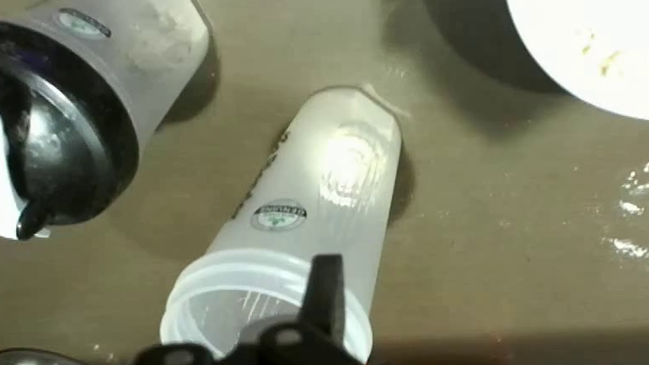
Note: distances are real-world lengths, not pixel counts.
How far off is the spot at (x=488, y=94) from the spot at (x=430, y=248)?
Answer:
approximately 13.4 cm
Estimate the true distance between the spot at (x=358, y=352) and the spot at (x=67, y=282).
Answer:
approximately 40.6 cm
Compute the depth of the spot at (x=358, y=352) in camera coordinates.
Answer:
approximately 25.7 cm
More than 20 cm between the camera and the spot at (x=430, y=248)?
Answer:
yes
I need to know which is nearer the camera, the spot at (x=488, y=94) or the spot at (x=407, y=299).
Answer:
the spot at (x=488, y=94)
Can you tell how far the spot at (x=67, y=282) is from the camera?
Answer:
approximately 58.2 cm
